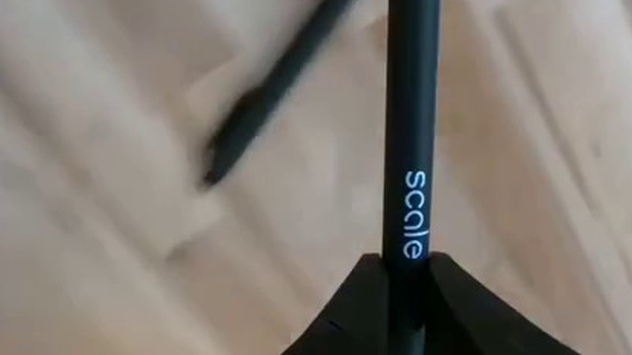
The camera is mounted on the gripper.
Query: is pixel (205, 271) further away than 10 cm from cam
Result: yep
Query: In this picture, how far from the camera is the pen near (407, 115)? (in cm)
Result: 9.2 cm
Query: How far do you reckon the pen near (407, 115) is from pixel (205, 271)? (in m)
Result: 0.152 m
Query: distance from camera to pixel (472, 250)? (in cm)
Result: 21.8 cm
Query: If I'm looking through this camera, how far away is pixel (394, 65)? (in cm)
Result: 9.3 cm
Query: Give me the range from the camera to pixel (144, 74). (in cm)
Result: 19.5 cm
